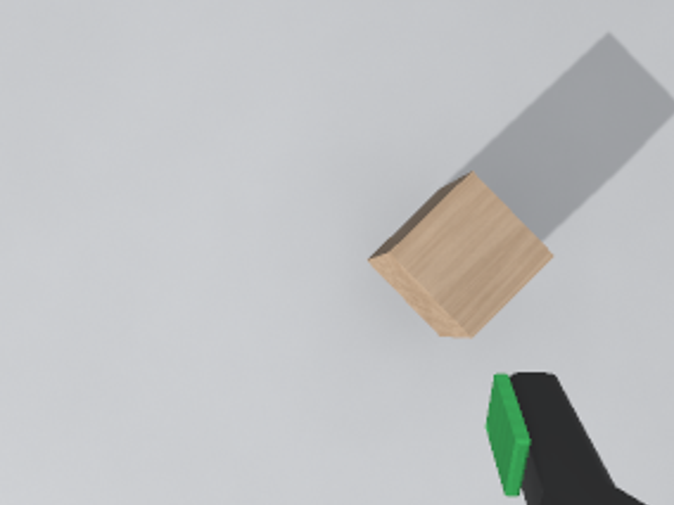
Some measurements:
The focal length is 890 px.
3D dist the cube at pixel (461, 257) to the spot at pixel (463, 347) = 3.4 centimeters
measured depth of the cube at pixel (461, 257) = 20.0 centimeters
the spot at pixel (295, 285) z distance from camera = 22.0 centimeters
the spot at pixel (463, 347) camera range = 22.5 centimeters
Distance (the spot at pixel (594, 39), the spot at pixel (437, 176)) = 5.5 centimeters
